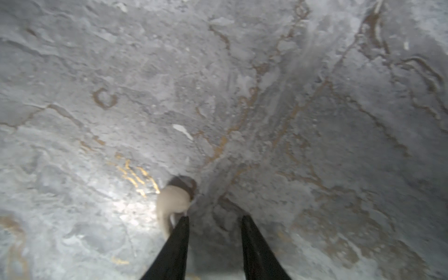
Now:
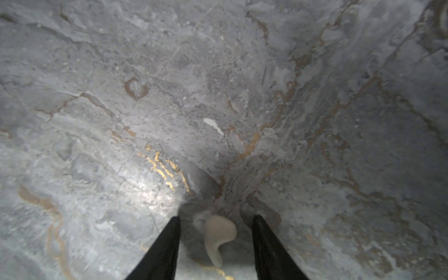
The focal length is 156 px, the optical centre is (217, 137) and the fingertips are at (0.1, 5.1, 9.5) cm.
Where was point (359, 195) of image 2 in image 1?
[322, 189]
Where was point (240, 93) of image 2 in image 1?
[207, 100]
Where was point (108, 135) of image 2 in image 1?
[76, 145]
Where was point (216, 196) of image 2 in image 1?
[188, 200]
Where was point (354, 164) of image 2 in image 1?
[315, 160]
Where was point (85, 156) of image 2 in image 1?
[52, 168]
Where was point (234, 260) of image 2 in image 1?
[209, 264]
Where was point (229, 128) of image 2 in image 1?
[198, 132]
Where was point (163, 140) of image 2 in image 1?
[134, 147]
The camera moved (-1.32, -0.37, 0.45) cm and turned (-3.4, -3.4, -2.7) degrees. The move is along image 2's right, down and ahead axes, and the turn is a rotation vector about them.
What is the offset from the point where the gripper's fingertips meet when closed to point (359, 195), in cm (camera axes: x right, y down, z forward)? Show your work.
Match in image 1: (322, 189)
Lens distortion: small
With the camera's turn undone = (322, 189) rotated by (3.4, 3.4, 2.7) degrees = (331, 186)
Parallax in x = 331 - 359 = -28 px
Pixels from centre = 331 - 217 = 114 px
Depth = (focal length * move right - pixels from centre * move ahead) / parallax = (156 * (-1.32) - 114 * 0.45) / (-28) = (-205.92 - 51.3) / (-28) = -257.22 / (-28) = 9.2 cm
Right of the camera ≈ 8.4 cm
Down from the camera ≈ 3.2 cm
Offset = (right, down, depth) - fingertips = (8.4, 3.2, 9.2) - (0.1, 5.1, 9.5) = (8.3, -1.9, -0.3) cm
Would closing now pinch that exact spot? no
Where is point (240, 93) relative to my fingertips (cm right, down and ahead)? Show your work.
Match in image 1: (207, 100)
Lens distortion: small
With the camera's turn undone = (207, 100) rotated by (3.4, 3.4, 2.7) degrees = (218, 90)
Parallax in x = 218 - 240 = -22 px
Pixels from centre = 218 - 217 = 1 px
Depth = (focal length * move right - pixels from centre * move ahead) / parallax = (156 * (-1.32) - 1 * 0.45) / (-22) = (-205.92 - 0.45) / (-22) = -206.37 / (-22) = 9.4 cm
Right of the camera ≈ 1.4 cm
Down from the camera ≈ -2.4 cm
Offset = (right, down, depth) - fingertips = (1.4, -2.4, 9.4) - (0.1, 5.1, 9.5) = (1.3, -7.5, -0.1) cm
Would closing now pinch that exact spot? no
